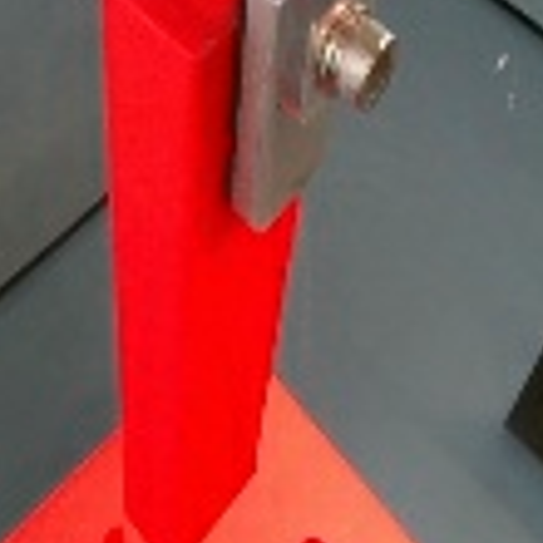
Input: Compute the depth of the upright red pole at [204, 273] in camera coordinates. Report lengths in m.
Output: Roughly 0.159 metres from the viewpoint.
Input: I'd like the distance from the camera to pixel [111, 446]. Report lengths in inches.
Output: Maybe 14.5 inches.
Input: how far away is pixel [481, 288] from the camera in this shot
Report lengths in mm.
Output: It's roughly 497 millimetres from the lens.
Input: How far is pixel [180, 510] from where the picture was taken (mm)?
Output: Roughly 212 millimetres from the viewpoint.
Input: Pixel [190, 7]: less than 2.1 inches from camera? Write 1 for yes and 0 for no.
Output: 0
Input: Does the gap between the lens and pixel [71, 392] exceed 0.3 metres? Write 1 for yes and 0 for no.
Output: 1
